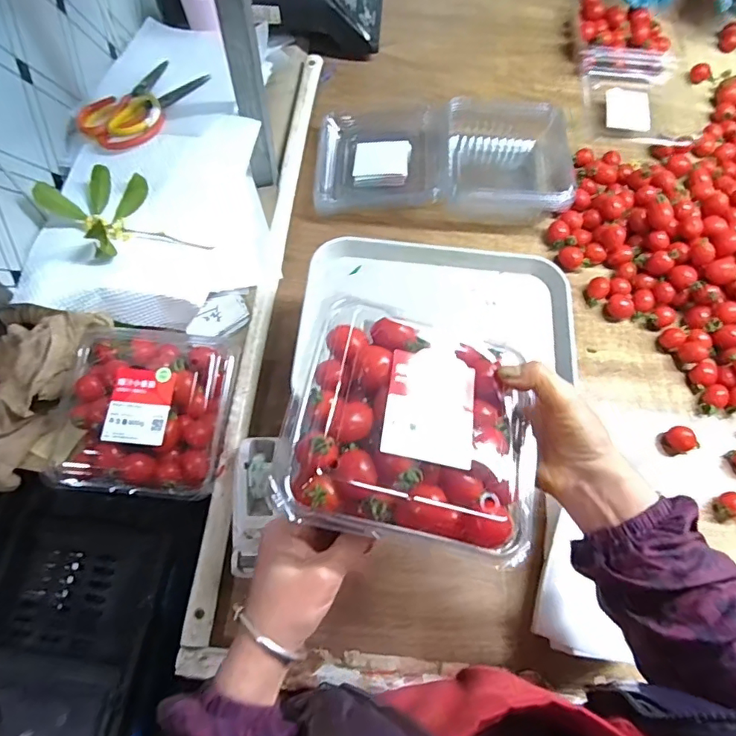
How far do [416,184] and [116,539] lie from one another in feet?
1.982

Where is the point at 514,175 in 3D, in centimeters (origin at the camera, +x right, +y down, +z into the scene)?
(22.7, -29.9, 78.2)

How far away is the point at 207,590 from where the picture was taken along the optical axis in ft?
1.663

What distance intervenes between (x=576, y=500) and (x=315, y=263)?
0.359 metres

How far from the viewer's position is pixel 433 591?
533 millimetres

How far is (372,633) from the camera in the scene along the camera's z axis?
51.1 centimetres

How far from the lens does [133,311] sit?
57.3cm

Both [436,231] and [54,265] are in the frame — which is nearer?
[54,265]

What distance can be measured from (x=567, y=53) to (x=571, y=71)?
0.043m

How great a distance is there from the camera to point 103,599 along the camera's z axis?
583 millimetres

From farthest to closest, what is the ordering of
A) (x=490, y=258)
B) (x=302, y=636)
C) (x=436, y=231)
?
(x=436, y=231)
(x=490, y=258)
(x=302, y=636)

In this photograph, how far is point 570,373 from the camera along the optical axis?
517 millimetres

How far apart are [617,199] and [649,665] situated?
583 millimetres

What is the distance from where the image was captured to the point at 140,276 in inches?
22.10

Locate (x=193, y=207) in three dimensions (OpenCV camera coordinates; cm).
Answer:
(-20.8, -19.1, 60.0)

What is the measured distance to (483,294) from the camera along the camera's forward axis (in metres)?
0.566

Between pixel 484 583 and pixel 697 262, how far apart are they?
490 millimetres

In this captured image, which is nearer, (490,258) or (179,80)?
(490,258)

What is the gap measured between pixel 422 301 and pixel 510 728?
0.408 m

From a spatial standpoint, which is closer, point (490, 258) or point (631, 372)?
point (490, 258)

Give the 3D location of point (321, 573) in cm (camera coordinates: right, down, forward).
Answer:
(-3.2, 14.0, 34.3)

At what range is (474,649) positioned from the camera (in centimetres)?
51.9

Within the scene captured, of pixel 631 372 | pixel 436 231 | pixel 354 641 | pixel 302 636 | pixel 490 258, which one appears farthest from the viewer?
pixel 436 231
